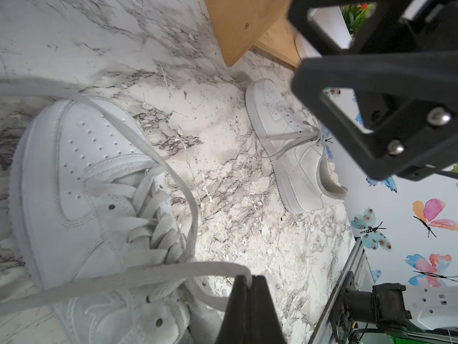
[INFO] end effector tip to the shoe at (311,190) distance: 29 centimeters
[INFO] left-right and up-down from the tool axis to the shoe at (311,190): 12 centimeters to the right / 10 centimeters down
